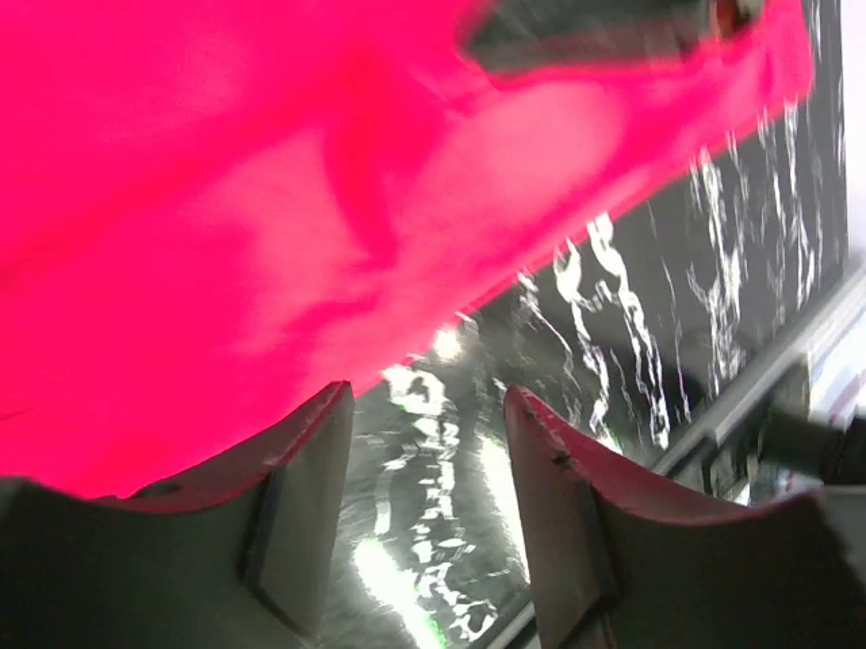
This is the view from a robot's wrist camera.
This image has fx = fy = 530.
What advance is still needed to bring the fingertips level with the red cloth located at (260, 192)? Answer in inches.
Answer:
About 3.8in along the axis.
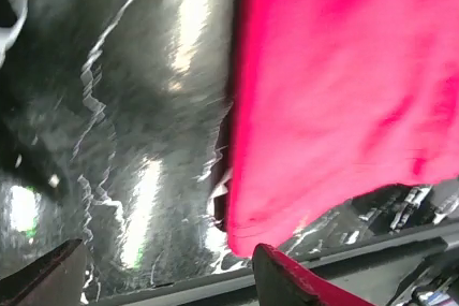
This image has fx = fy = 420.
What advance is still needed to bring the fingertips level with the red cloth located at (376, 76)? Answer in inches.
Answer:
About 2.5in along the axis.
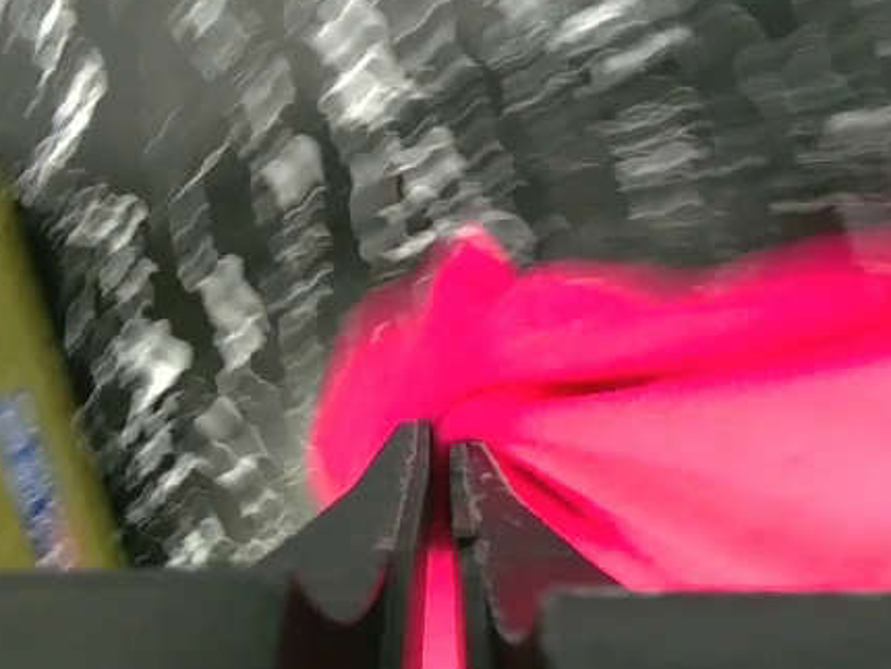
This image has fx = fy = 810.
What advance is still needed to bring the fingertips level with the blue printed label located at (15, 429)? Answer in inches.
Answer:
About 4.7in along the axis.
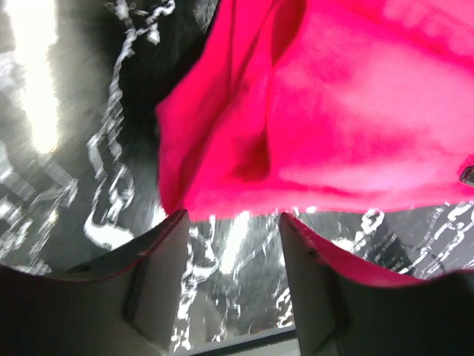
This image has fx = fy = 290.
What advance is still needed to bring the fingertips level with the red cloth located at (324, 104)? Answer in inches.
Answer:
About 1.6in along the axis.
